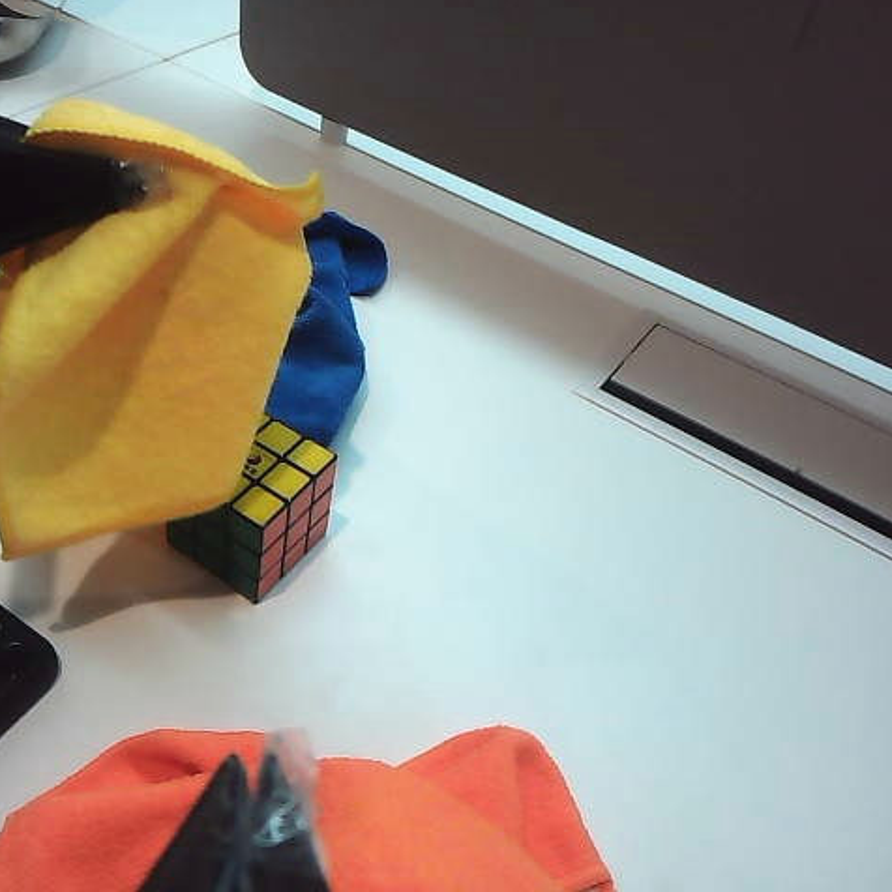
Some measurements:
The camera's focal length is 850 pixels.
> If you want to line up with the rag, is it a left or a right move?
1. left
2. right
1
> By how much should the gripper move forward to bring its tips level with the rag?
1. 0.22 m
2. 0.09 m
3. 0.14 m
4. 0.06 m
1
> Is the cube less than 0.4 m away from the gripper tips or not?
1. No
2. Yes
2
